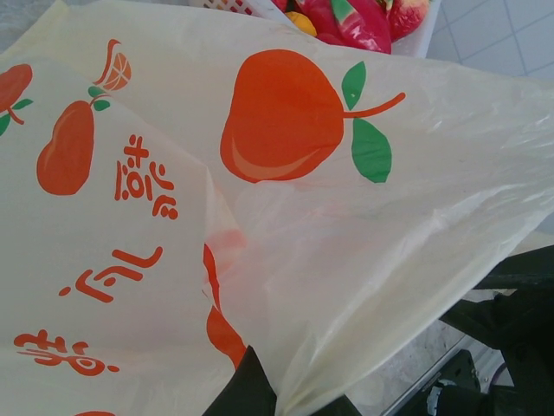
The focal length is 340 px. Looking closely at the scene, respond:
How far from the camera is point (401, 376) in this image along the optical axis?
16.78 inches

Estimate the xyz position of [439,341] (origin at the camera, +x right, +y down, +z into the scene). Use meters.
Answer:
(0.233, 0.187, 0.480)

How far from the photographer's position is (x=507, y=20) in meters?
0.55

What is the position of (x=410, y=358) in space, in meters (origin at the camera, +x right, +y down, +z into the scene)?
(0.177, 0.195, 0.442)

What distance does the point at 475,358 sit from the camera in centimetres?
51.8

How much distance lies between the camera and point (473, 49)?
59.6 cm

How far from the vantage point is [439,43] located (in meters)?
0.64

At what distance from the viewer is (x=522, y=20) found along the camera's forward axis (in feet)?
1.75

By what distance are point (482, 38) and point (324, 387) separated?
0.71 m

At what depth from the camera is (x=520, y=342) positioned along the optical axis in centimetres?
16.2

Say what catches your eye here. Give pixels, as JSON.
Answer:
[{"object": "bag", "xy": [363, 260]}]

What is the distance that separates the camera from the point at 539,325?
155 mm
